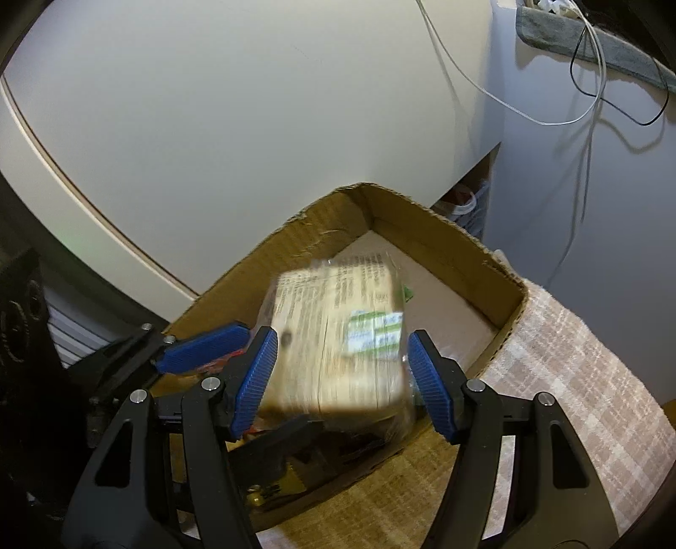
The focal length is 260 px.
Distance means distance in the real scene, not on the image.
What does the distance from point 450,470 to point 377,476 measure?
0.166 ft

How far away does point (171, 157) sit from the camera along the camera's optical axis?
0.525 feet

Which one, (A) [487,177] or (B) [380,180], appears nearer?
(B) [380,180]

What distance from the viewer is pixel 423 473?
5.01 inches

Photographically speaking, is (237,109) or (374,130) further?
(374,130)

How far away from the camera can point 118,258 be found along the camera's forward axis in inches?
6.44

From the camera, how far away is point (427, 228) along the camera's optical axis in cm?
17.9

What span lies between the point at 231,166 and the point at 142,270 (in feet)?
0.404

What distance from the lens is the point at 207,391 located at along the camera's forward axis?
0.223ft

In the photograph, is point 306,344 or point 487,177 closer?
point 306,344

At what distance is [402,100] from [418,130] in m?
0.056

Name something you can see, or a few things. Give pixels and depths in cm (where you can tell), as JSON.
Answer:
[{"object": "open cardboard box", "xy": [427, 232], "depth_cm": 18.2}, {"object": "plaid cloth", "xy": [570, 380]}]

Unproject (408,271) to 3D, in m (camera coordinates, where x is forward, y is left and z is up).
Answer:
(0.214, -0.058, -0.004)

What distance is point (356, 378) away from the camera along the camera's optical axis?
11.1 centimetres

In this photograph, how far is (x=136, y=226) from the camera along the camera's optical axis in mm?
168

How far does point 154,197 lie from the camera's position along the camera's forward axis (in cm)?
16.7

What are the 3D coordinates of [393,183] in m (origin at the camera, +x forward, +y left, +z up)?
(0.334, -0.073, 0.113)

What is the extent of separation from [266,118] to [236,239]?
11.8 centimetres
